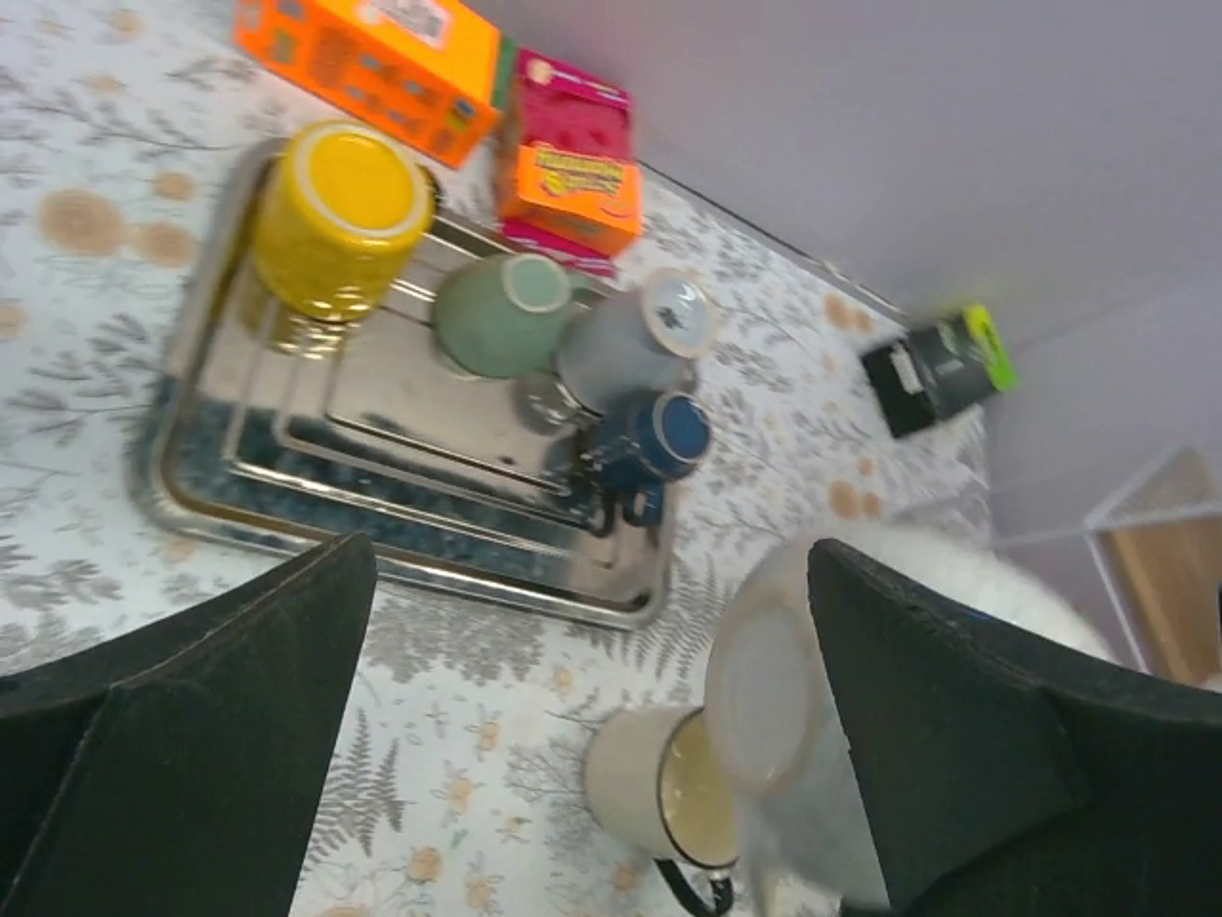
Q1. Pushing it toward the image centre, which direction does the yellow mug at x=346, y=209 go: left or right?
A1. right

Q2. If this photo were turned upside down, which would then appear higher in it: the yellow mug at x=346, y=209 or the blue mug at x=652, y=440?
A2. the blue mug

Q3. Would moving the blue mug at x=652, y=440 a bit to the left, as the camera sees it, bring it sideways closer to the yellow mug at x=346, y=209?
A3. yes

